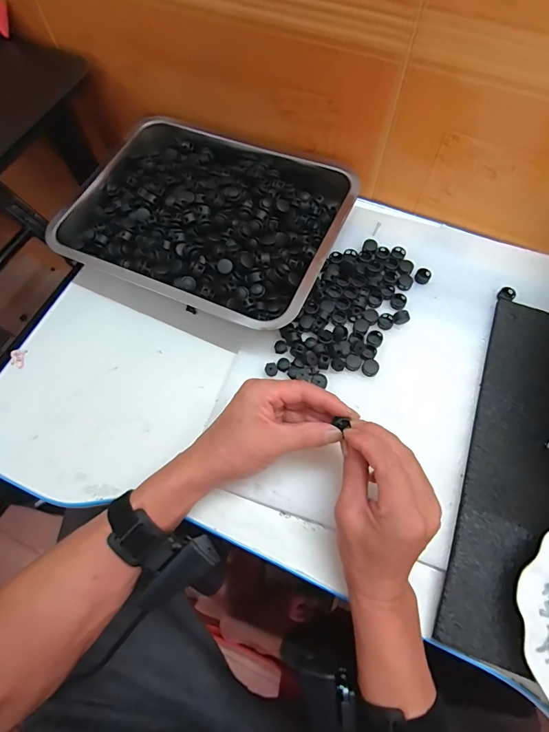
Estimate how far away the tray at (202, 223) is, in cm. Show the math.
Edges: (98, 173), (324, 263)
Real size ≈ 28.8 cm
Size in pixels = √((324 − 98)² + (263 − 173)²) = 243 px
Focal length ≈ 400 px
Distance from the camera = focal length × real size / size in pixels = 400 × 28.8 / 243 = 47.4 cm
